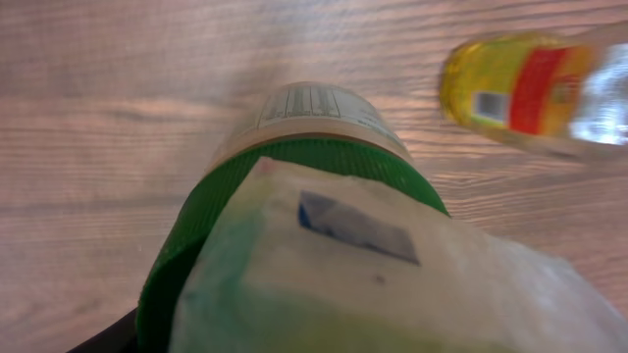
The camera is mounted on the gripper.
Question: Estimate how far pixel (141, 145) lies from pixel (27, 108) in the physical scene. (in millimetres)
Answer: 74

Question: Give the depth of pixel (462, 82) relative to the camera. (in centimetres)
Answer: 21.3

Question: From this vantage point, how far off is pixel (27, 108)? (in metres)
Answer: 0.214

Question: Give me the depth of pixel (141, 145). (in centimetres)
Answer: 23.0

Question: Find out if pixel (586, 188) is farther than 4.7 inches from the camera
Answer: yes

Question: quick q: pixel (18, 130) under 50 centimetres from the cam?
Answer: yes

